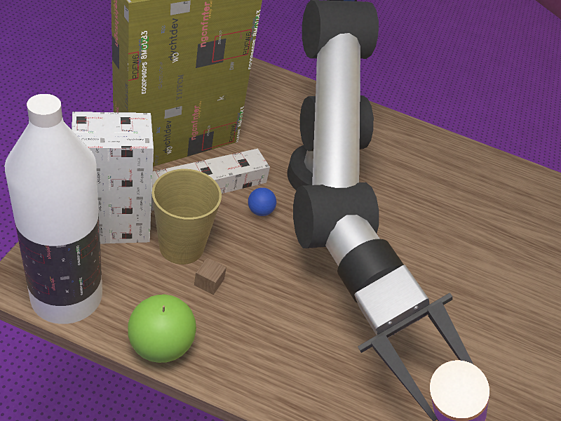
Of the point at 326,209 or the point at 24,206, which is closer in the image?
the point at 24,206

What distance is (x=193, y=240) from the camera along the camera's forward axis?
84.3 centimetres

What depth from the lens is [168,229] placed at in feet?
2.706

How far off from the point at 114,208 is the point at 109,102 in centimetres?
144.9

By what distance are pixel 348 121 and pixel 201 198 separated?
0.731 feet

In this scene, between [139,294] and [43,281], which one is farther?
[139,294]

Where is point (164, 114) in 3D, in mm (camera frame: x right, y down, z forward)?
(-168, -140, 933)

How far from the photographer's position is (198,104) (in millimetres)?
959

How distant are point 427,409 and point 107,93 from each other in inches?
71.65

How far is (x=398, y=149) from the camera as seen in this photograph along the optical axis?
44.65 inches

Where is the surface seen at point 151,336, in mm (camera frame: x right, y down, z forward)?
(-148, 144, 735)

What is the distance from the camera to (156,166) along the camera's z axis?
100.3 centimetres

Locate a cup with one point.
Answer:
[184,202]

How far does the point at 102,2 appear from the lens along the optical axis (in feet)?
8.484

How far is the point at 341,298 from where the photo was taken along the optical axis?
0.897 metres

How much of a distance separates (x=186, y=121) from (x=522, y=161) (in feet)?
2.023

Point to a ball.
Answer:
[261,201]

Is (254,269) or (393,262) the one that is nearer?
(393,262)

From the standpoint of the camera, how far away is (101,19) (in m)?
2.507
